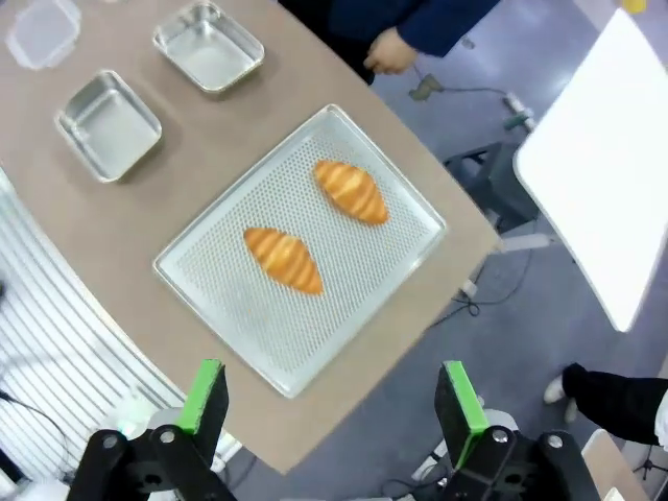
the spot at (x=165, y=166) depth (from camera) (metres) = 0.555
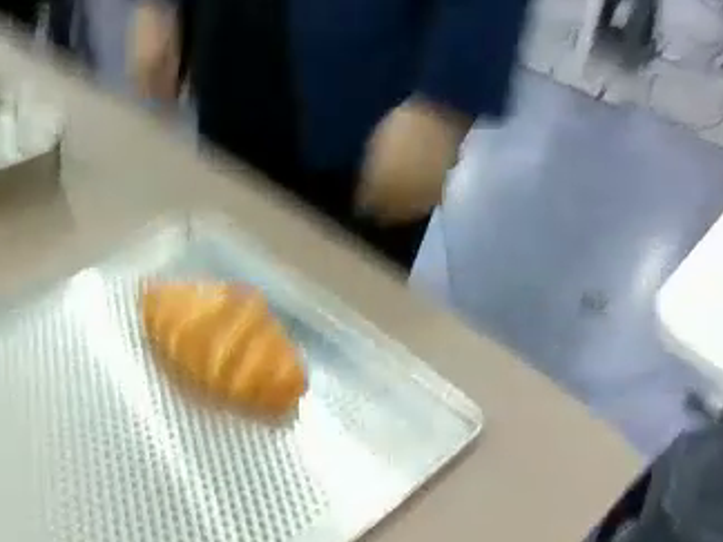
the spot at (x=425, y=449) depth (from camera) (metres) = 0.524
